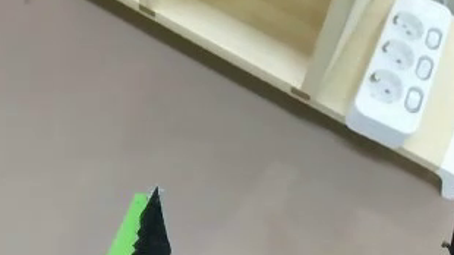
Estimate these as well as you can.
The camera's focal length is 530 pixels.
Any idea how wide the white power strip at (404,60) is in millimetres? Answer in a sentence. -> A gripper closing on the white power strip at (404,60) needs an opening of about 68 mm.
How far off is the white power strip at (404,60) from whoever took this picture in millimetres? Answer in a sentence. -> The depth of the white power strip at (404,60) is 547 mm.
